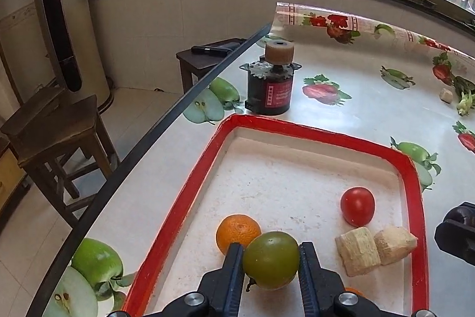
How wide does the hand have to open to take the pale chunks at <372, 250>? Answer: That'd be about 3.0 cm.
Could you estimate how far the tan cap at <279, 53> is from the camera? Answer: Roughly 26.5 cm.
